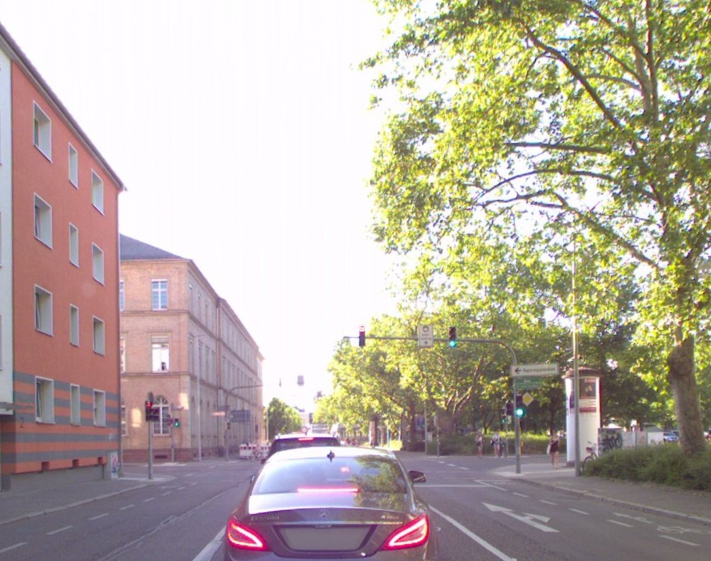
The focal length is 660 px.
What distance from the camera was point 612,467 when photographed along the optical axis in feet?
65.3

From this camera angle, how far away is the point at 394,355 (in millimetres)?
57013

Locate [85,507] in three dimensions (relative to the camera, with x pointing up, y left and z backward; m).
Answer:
(-5.40, 6.62, -14.92)

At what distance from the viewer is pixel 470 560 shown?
755 cm

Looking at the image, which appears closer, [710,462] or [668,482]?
[710,462]

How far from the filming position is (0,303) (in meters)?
17.4

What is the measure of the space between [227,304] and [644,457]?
4514cm

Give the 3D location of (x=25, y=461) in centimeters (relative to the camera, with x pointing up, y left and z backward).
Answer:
(-501, 945, -1761)

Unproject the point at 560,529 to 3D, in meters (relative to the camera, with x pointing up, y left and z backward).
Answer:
(-3.98, -3.33, -10.34)

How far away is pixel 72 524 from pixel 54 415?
30.7 feet

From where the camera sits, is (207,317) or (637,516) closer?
(637,516)

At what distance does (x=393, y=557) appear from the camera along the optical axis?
15.6 ft

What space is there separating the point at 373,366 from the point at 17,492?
49877 mm

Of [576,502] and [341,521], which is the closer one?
[341,521]

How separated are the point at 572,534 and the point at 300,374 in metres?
38.6

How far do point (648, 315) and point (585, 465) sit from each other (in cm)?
716

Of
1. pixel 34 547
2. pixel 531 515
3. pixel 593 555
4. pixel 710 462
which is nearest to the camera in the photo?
pixel 593 555

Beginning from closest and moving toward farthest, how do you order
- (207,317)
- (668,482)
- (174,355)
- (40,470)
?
(668,482) < (40,470) < (174,355) < (207,317)

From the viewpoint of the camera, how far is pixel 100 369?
24.7 metres

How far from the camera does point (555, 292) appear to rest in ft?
158

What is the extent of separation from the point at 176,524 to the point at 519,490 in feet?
36.4

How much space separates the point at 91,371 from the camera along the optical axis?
2368 cm

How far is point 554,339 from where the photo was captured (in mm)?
56545
